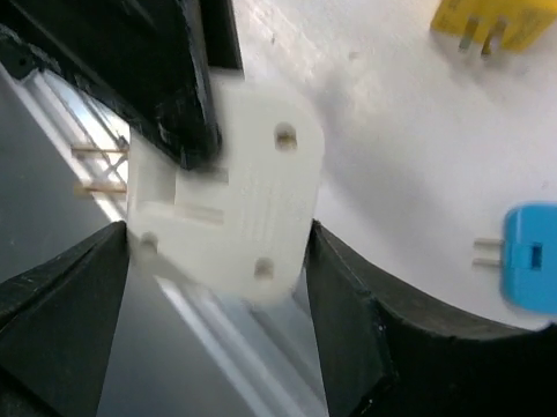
Direction check: does moving the white plug @ (245, 181) to the blue plug @ (551, 274) mean going left or right in the image? right
In the photo, does the white plug @ (245, 181) lie right or left of the yellow socket block @ (499, 14)? left
Does forward motion of 100 mm put the gripper's fingertips on the far side of the point level with the blue plug @ (551, 274)? yes
If the gripper travels 71 mm the way it's pointing, do its fingertips stop short of the point level with the yellow socket block @ (499, 14)? yes
In the wrist camera image, which vertical direction is the yellow socket block @ (499, 14) from the white plug @ (245, 181)? Reply with down or up. up
